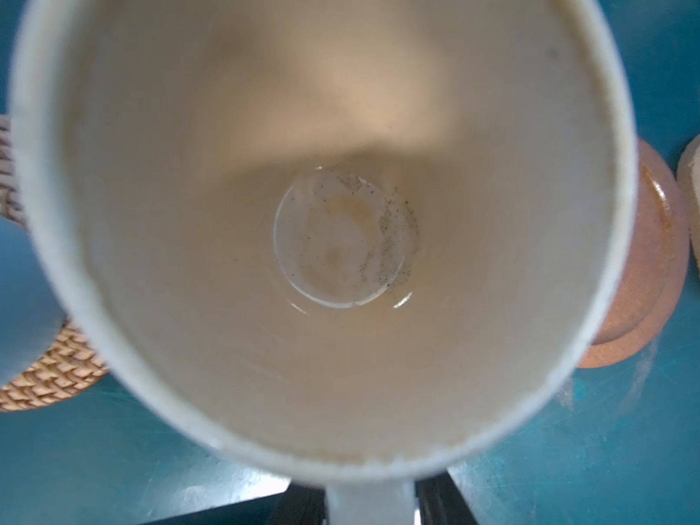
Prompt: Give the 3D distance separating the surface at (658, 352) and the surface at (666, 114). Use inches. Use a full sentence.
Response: Measured in 3D, the distance from the surface at (658, 352) to the surface at (666, 114) is 4.6 inches.

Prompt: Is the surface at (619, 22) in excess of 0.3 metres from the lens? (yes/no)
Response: no

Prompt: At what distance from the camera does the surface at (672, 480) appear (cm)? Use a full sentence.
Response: The depth of the surface at (672, 480) is 14.2 centimetres.

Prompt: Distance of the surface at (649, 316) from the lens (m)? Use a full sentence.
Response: The distance between the lens and the surface at (649, 316) is 0.139 metres.

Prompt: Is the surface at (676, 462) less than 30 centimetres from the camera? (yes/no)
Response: yes

